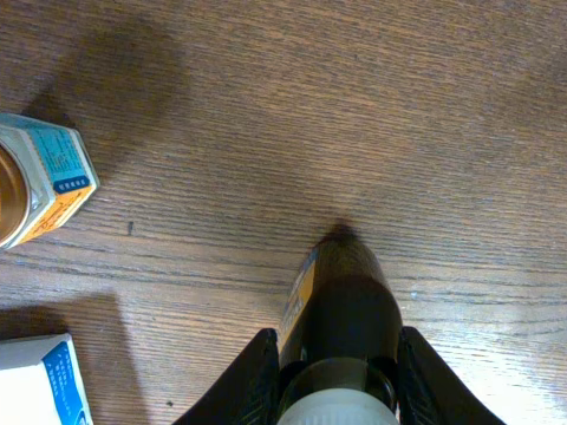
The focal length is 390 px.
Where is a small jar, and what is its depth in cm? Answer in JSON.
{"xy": [30, 176], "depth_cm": 11.4}
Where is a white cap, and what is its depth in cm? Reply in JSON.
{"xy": [339, 406], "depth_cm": 6.9}
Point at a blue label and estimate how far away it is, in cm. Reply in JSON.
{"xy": [59, 367], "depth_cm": 15.4}
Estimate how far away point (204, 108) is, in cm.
15.2
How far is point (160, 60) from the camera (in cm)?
14.7
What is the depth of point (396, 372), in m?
0.087
